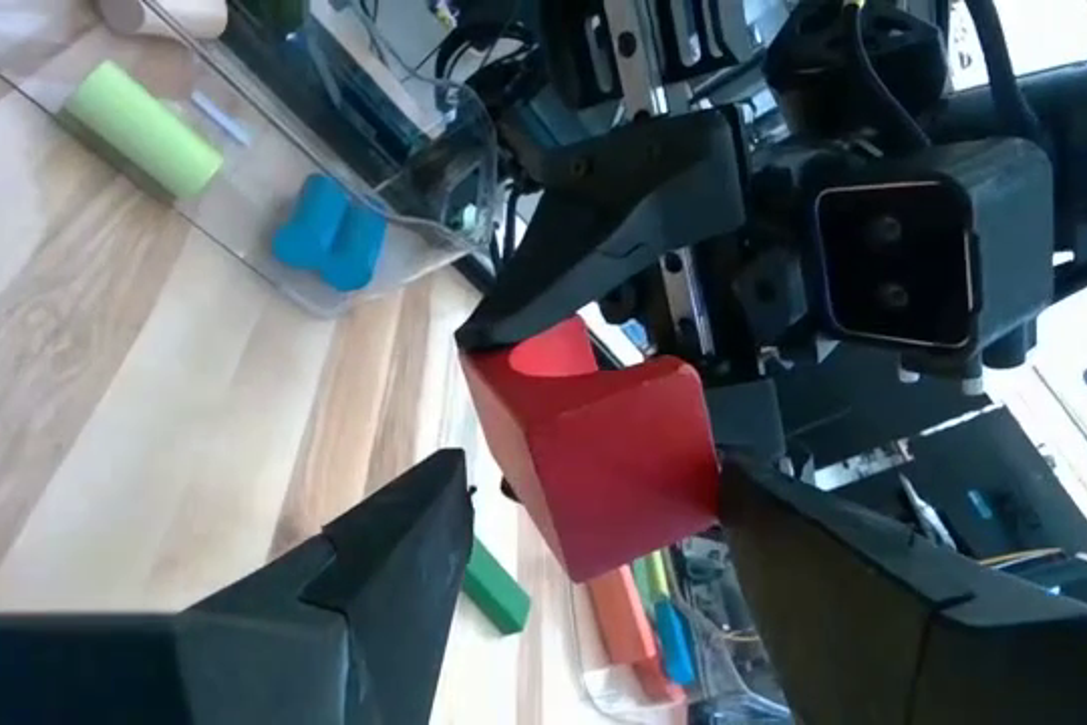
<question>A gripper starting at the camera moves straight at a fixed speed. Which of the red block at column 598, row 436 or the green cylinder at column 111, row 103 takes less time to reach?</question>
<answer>the red block</answer>
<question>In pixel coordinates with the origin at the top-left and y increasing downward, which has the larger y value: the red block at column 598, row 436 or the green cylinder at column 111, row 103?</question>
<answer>the red block</answer>
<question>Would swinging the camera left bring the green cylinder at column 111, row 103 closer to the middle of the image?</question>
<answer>yes</answer>
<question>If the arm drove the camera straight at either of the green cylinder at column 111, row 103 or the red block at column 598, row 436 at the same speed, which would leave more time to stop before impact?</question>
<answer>the green cylinder</answer>
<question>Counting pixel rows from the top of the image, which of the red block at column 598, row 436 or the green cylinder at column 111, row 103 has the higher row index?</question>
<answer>the red block</answer>
